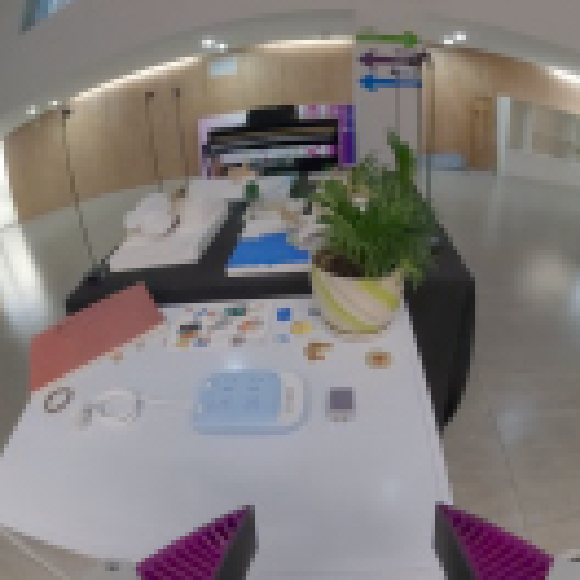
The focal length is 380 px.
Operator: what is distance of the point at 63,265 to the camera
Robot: approx. 12.4 ft
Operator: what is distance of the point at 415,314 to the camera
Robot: approx. 3.3 ft
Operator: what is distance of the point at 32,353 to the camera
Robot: approx. 2.7 ft
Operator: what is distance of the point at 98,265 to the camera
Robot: approx. 4.1 ft
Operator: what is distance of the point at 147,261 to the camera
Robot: approx. 4.0 ft
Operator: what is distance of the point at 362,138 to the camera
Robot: approx. 11.9 ft
